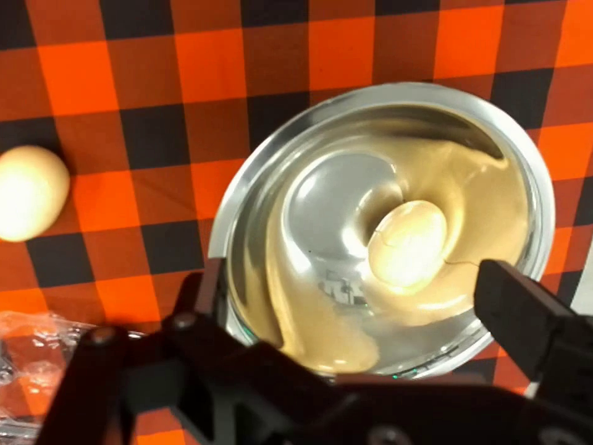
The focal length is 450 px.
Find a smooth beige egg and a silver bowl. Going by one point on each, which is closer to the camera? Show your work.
Smooth beige egg: pixel (26, 184), depth ~ 26.4 cm
Silver bowl: pixel (396, 110), depth ~ 22.8 cm
Compare the depths: 22.8 < 26.4
Closer: silver bowl
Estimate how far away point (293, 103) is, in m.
0.288
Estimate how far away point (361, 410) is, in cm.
7.8
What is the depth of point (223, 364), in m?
0.094
